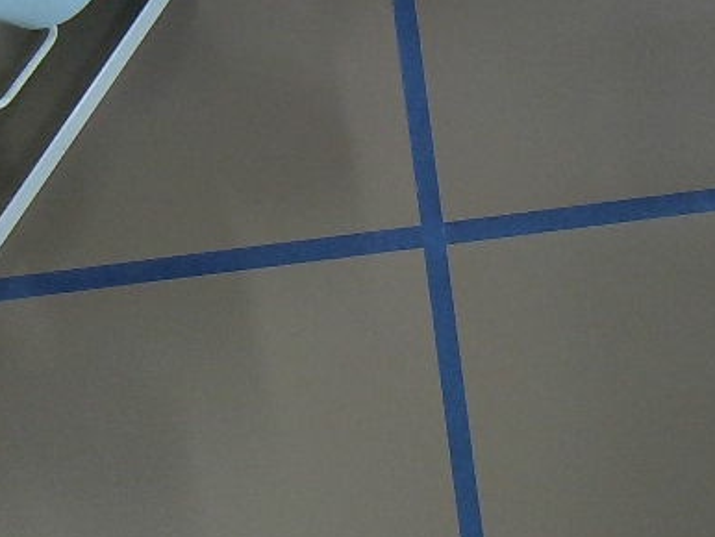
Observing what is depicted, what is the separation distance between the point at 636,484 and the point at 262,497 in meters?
0.166

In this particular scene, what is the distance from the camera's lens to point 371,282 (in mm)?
385

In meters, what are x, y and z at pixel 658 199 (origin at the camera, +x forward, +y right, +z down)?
(0.384, 0.134, -0.031)

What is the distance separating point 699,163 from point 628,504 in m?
0.155

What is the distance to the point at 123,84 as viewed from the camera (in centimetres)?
39.6

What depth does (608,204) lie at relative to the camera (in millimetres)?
384

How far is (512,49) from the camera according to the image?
39.1 centimetres

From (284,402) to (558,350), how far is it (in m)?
0.124

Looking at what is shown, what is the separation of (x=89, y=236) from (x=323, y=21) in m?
0.143

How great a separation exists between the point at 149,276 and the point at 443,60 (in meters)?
0.164

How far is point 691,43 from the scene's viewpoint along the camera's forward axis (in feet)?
1.276

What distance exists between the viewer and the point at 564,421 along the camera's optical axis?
0.377 metres

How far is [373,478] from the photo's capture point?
378 mm

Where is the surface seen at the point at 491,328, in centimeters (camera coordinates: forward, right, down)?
(38.2, 6.0, 2.7)

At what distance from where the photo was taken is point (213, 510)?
0.379 metres

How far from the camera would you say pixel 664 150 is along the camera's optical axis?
1.265 ft

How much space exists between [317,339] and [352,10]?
14.9 cm

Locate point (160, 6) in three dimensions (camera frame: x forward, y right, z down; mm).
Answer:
(396, -88, -117)
